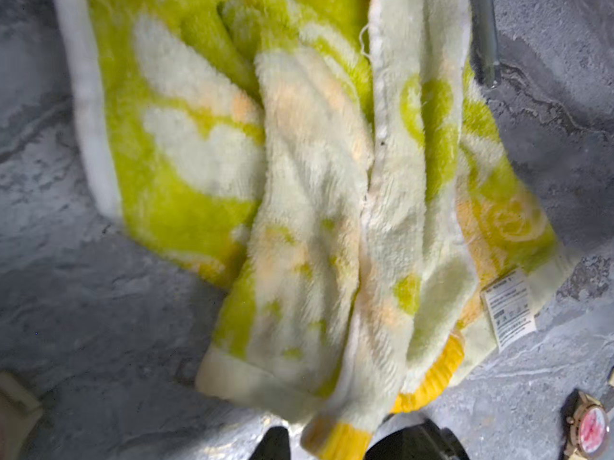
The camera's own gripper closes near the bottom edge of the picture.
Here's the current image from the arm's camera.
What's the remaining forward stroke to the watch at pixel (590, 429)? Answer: It's 7.2 centimetres.
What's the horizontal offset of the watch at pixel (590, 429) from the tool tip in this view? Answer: Around 14.9 centimetres to the right.
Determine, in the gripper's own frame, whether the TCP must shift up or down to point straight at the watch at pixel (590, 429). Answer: Shift down.
